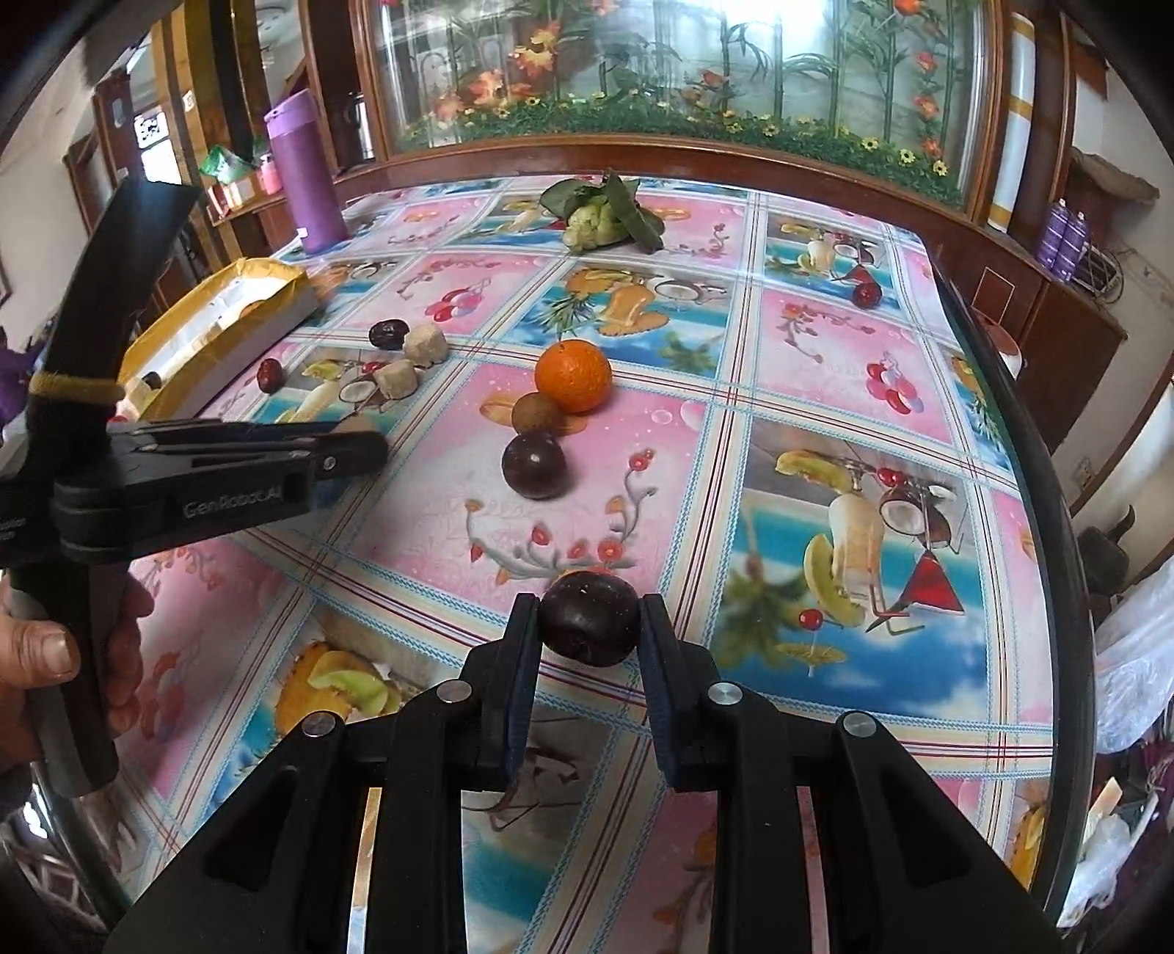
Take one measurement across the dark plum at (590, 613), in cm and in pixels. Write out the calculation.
Actual span ≈ 2.5 cm
Endpoints: (581, 662), (598, 571)
Span in the image = √((598 − 581)² + (662 − 571)²) = 93 px
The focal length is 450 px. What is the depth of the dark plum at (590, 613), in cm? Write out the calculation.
Distance from the camera = focal length × actual span / span in the image = 450 × 2.5 / 93 = 12.1 cm
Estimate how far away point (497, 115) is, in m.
0.960
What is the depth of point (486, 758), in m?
0.065
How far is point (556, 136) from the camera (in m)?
0.953
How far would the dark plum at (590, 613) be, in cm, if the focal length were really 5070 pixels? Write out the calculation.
Distance from the camera = focal length × actual span / span in the image = 5070 × 2.5 / 93 = 136.3 cm
